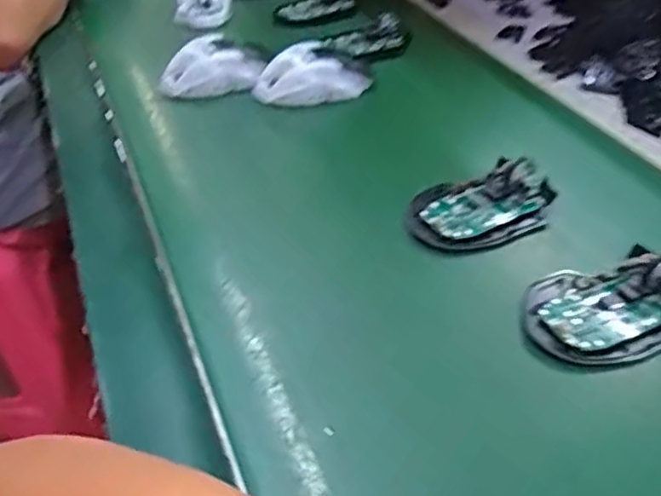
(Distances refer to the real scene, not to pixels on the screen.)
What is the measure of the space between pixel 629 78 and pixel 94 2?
0.61 m

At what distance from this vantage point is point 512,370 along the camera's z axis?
2.264 feet

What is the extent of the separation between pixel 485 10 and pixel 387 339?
414 millimetres

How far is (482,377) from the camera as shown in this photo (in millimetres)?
695

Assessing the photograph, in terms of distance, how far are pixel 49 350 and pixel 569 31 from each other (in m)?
0.91

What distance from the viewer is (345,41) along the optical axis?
687 millimetres

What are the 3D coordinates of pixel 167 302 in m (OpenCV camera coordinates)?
(-0.103, 0.035, 0.402)

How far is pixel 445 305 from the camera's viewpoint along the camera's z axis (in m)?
0.68

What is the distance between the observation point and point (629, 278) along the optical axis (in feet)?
1.33

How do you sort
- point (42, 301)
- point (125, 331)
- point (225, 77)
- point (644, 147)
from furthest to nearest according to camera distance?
point (42, 301)
point (225, 77)
point (644, 147)
point (125, 331)

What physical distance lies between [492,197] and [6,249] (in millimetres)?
713

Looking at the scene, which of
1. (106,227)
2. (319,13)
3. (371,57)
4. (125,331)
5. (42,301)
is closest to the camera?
(125,331)

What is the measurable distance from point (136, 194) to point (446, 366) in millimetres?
382

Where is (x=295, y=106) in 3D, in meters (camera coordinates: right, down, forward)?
(-0.033, -0.133, 0.597)

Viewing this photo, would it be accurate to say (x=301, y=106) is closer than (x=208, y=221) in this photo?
Yes

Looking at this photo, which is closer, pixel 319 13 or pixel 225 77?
pixel 225 77

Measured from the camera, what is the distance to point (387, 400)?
69.5 centimetres

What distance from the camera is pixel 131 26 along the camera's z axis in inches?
32.20

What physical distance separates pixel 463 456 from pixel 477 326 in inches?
5.62

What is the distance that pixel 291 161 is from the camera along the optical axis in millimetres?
637

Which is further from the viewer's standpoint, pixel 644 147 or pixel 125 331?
pixel 644 147

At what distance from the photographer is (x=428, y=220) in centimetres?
45.2

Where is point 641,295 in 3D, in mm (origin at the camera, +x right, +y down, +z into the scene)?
(193, 29, 395)
